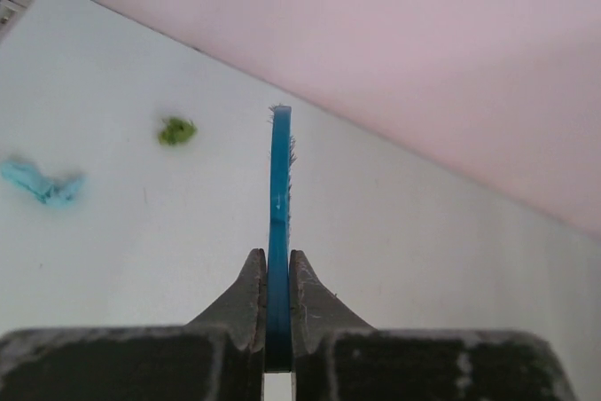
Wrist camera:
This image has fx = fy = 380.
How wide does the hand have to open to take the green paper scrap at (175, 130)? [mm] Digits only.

45

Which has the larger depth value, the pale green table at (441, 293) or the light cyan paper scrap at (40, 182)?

pale green table

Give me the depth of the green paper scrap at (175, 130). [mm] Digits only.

469

